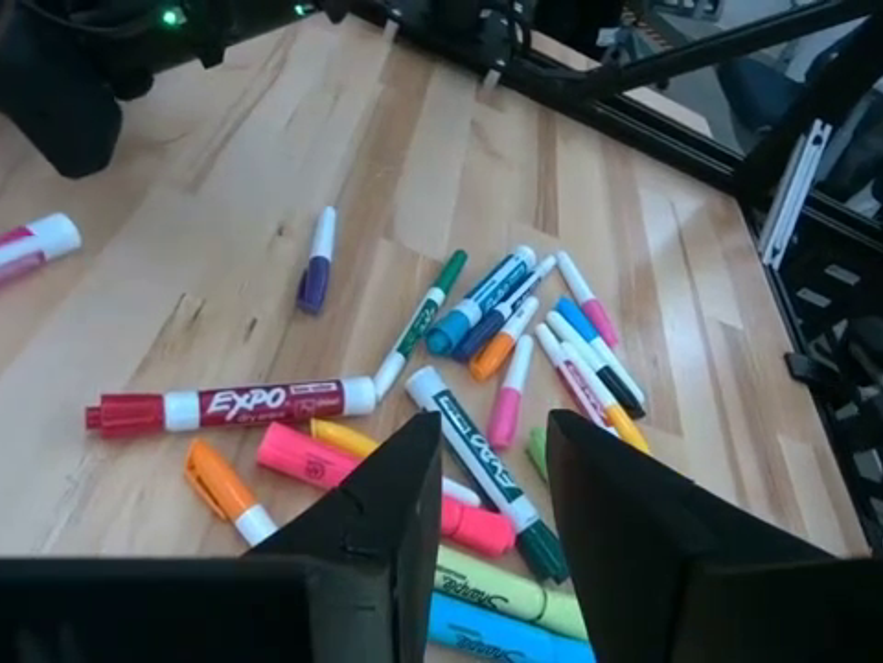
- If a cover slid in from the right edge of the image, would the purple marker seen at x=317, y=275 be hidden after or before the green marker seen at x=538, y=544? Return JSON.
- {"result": "after"}
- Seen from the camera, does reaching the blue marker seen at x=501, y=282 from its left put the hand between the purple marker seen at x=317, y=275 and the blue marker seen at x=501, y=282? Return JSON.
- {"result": "yes"}
